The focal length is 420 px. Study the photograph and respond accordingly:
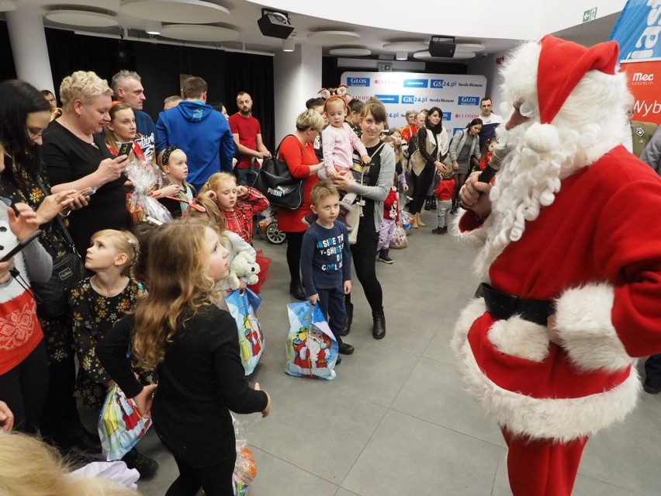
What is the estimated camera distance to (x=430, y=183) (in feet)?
18.5

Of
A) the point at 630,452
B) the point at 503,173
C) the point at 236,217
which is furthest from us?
the point at 236,217

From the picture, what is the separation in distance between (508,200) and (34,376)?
171cm

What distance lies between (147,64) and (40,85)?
241cm

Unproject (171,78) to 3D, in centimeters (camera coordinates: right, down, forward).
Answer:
(-311, -333, 821)

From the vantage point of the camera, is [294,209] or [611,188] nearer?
[611,188]

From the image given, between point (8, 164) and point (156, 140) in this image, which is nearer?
point (8, 164)

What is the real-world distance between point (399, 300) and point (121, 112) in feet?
8.44

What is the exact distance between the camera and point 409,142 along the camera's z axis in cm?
588

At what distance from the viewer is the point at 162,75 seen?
318 inches

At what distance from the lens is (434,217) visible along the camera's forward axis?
21.5 feet

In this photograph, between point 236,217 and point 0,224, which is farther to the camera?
point 236,217

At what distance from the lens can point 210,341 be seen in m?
1.23

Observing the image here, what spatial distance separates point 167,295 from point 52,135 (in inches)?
52.1

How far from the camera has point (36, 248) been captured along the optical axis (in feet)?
4.87

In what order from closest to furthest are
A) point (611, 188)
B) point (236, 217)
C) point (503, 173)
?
point (611, 188) → point (503, 173) → point (236, 217)

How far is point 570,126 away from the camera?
1.02 m

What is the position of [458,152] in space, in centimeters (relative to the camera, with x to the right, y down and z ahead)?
(184, -137, 600)

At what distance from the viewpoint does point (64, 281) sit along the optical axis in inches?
68.5

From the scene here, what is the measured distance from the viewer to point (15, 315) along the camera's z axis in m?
1.37

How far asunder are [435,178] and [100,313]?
17.7 feet

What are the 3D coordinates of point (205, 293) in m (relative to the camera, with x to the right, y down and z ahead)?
(-0.39, 0.14, 1.30)

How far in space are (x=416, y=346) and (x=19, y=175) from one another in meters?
2.49
